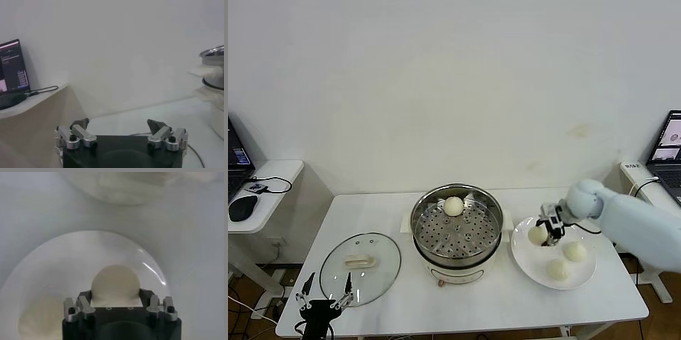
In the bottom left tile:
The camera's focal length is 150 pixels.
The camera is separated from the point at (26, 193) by 11 inches.
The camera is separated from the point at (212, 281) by 15 inches.
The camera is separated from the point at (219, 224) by 16 inches.
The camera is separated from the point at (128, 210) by 13 inches.
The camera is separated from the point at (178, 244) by 14 inches.
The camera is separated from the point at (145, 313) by 6 inches.
